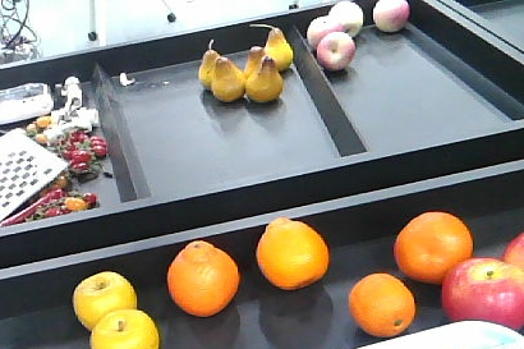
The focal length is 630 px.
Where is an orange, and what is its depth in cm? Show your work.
Location: (292, 253)
Endpoints: (266, 230), (317, 280)
Size in pixels = √((317 − 266)² + (280 − 230)²) = 71 px
Actual size ≈ 9.1 cm
Depth = focal length × actual size ÷ size in pixels = 630 × 9.1 ÷ 71 = 80.7 cm
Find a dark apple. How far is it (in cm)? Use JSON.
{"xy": [482, 288], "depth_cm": 69.1}
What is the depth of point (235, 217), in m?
0.962
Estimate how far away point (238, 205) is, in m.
0.948
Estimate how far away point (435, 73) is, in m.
1.286
